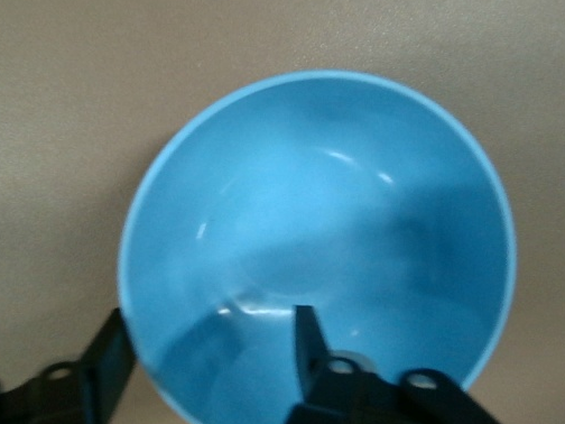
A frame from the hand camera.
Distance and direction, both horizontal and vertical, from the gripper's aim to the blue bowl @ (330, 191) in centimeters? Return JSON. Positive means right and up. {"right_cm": 4.8, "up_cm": 4.8}
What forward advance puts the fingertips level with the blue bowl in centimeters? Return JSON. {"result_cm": 2.5}
